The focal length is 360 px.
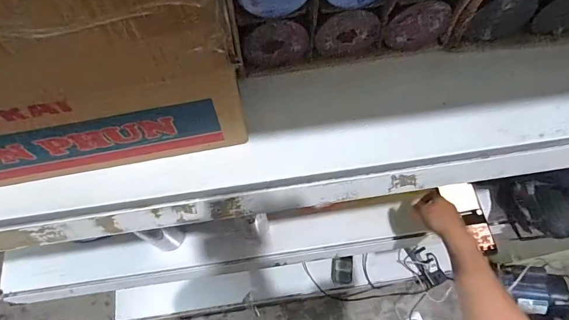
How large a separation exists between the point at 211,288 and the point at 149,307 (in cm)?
20.3

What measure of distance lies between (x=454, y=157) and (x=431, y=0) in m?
0.146

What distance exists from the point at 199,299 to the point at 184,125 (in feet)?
3.252

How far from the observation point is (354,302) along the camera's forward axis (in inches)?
48.42

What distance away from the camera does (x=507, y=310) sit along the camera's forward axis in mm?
427

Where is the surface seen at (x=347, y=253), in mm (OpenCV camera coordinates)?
(124, 185, 717)

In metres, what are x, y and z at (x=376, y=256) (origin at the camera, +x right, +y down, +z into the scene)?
(0.296, 0.314, 1.175)

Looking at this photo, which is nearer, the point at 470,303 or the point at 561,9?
the point at 561,9

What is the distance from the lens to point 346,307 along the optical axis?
1.223 metres

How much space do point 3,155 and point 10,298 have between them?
543 millimetres

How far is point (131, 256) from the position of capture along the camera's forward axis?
0.680 metres

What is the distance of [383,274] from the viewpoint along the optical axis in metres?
1.163

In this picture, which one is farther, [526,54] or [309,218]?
[309,218]

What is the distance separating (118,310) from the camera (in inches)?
43.43

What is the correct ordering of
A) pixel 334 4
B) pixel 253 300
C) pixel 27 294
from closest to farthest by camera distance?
pixel 334 4 → pixel 27 294 → pixel 253 300

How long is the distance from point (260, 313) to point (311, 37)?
1.069 meters

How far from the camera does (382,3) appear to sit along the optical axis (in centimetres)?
31.5

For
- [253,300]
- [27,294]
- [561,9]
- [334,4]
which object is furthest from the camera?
[253,300]

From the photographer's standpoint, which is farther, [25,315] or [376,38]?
[25,315]

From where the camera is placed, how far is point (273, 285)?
1171 millimetres

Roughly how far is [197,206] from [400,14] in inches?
9.87

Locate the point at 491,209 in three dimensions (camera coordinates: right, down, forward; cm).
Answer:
(40.6, 9.7, 72.2)

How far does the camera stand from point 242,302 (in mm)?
1116
